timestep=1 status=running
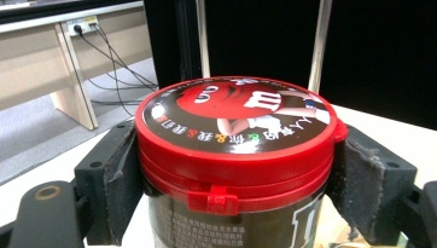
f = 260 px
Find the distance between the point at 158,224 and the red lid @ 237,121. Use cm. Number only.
4.1

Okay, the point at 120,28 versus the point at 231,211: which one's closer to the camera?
point at 231,211

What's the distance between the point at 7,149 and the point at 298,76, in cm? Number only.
160.4

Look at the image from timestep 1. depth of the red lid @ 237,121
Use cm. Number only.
7.9

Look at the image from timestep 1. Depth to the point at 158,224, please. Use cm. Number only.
8.2

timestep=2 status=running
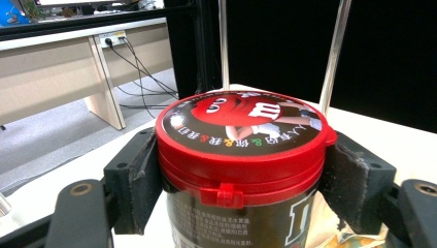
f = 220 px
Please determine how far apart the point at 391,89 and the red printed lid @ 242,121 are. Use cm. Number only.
100.0

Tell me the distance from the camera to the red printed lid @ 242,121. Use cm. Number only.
8.3

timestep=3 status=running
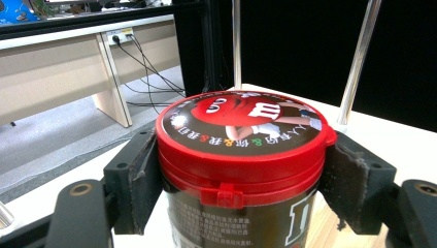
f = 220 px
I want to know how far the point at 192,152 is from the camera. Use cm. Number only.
6.7

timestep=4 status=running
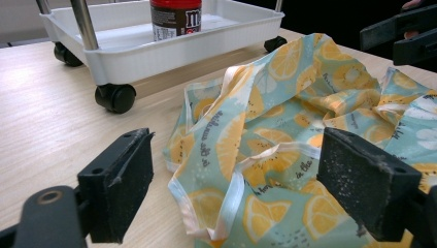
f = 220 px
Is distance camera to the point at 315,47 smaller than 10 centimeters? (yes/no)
no

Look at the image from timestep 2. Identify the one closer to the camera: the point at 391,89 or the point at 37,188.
point at 37,188

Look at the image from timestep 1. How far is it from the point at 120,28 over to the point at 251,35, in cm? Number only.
77.7

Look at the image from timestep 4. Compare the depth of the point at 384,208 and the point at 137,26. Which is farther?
point at 137,26

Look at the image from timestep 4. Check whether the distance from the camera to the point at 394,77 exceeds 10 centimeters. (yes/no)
yes

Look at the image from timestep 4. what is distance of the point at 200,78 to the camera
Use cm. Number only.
34.7

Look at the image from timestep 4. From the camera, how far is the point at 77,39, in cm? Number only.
24.5

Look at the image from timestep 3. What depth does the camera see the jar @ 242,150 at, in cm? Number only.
6.7

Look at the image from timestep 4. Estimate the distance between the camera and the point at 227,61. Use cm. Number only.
40.9

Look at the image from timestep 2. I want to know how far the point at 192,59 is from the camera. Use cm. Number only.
138.6

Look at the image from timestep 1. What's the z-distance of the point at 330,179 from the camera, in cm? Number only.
9.1

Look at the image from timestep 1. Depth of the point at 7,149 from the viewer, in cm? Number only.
143.6

